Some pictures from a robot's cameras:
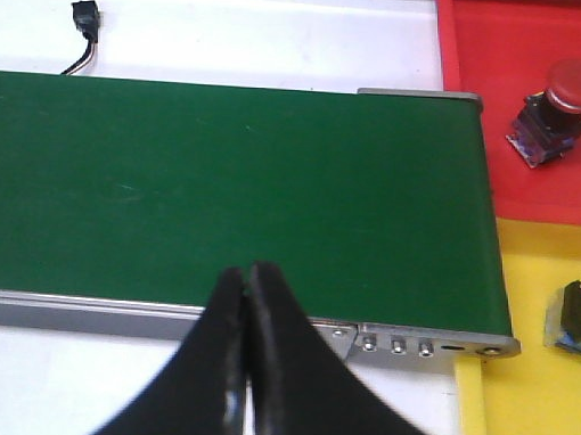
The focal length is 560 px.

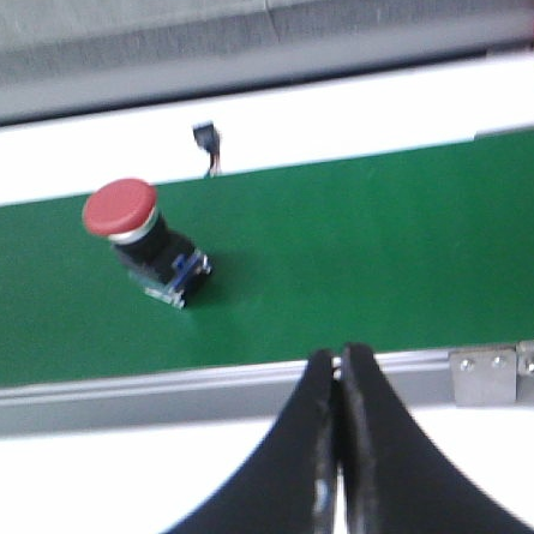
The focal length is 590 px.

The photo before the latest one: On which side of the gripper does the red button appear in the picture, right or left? right
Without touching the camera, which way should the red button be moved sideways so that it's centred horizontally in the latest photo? right
